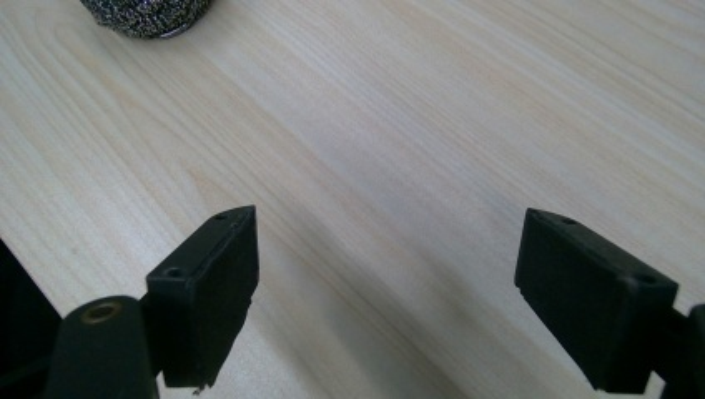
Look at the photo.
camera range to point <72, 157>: 14.8 cm.
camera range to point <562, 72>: 15.0 cm.
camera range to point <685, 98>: 14.5 cm.
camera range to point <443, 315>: 12.8 cm.
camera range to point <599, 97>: 14.6 cm.
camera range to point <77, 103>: 15.5 cm.
